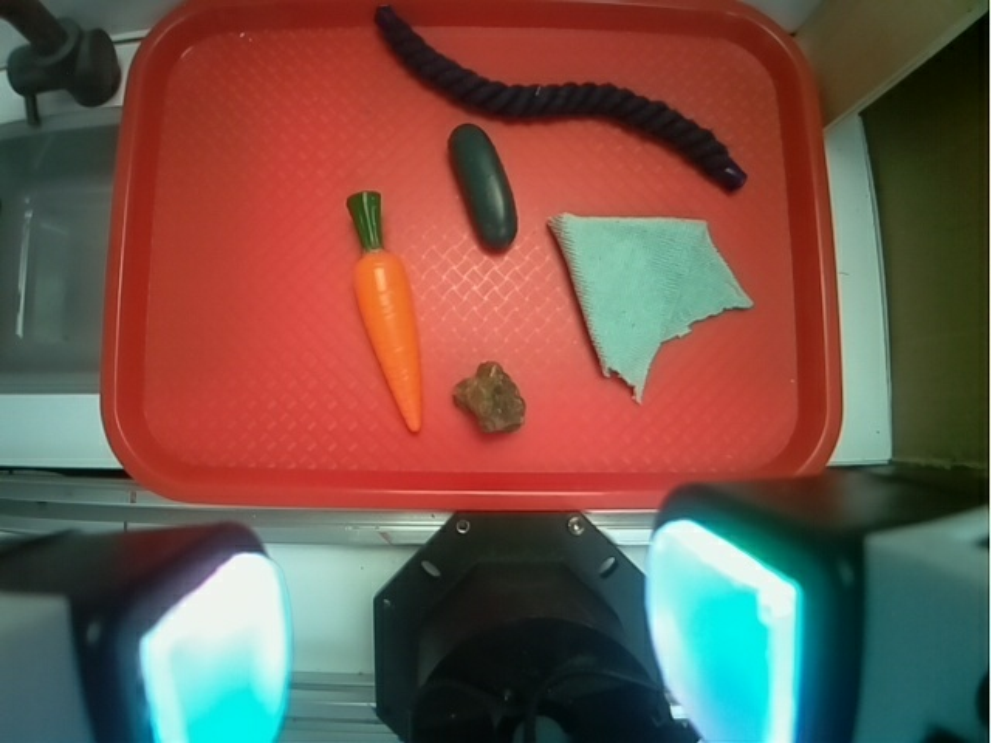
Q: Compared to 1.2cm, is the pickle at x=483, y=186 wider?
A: Yes.
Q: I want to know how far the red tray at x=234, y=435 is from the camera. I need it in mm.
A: 277mm.
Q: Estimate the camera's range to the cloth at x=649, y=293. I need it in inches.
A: 10.8in.
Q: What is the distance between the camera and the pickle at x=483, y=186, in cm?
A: 27.0cm.
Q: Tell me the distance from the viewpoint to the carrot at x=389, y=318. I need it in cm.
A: 26.4cm.
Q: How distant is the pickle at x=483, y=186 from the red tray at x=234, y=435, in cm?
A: 19.1cm.
